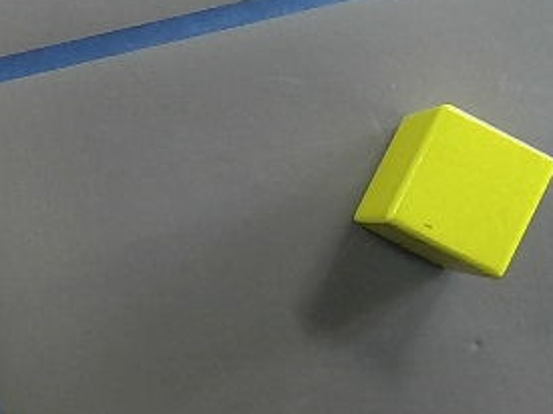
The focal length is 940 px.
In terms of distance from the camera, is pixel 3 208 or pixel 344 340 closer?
pixel 3 208

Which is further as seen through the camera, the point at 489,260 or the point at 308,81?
the point at 308,81

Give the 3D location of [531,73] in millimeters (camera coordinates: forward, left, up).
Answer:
(414, -107, 57)

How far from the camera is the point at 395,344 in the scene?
402mm

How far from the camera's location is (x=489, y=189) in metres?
0.357

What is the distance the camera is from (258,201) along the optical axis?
1.280ft

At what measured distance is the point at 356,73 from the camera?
15.69 inches

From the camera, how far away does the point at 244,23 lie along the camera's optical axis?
0.389 m

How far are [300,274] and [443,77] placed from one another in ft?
0.336

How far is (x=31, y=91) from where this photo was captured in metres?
0.371

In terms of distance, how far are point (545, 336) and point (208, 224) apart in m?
0.152

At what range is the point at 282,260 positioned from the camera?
0.392 metres

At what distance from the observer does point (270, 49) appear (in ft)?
1.284

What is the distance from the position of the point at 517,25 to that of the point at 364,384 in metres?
0.165

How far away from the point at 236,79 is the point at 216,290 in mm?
88

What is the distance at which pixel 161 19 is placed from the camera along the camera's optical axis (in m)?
0.382

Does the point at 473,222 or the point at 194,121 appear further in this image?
the point at 194,121

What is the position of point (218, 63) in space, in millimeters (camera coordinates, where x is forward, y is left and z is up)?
(387, 24, 59)

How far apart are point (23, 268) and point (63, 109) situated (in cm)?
6.7

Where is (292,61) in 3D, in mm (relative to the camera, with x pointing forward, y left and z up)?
(393, -6, 61)

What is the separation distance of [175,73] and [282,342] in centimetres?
12.0
